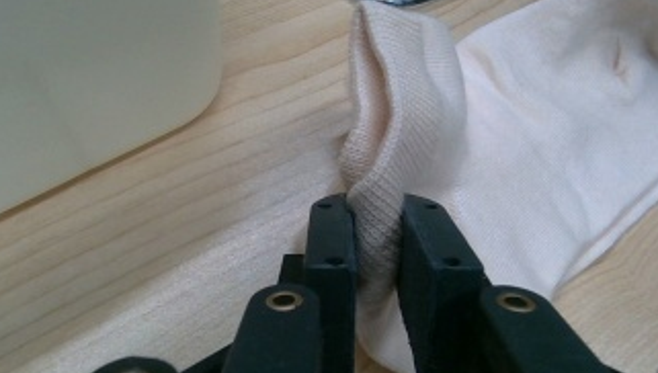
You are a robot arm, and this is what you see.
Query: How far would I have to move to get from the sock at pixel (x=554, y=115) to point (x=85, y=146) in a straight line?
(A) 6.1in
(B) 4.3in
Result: A
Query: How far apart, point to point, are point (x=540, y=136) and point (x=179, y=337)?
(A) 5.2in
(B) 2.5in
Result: A
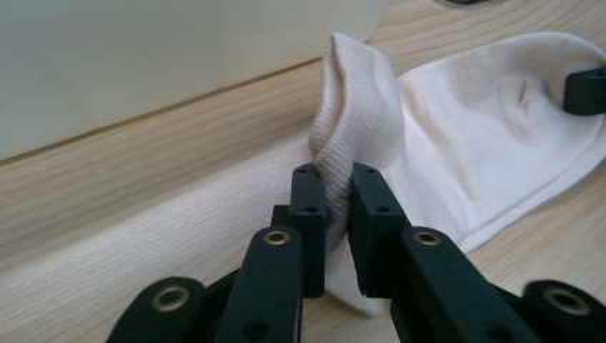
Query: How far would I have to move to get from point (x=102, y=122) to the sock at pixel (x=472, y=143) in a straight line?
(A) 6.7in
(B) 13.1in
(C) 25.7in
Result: A
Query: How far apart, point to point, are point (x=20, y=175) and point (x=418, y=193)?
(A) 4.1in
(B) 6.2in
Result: B
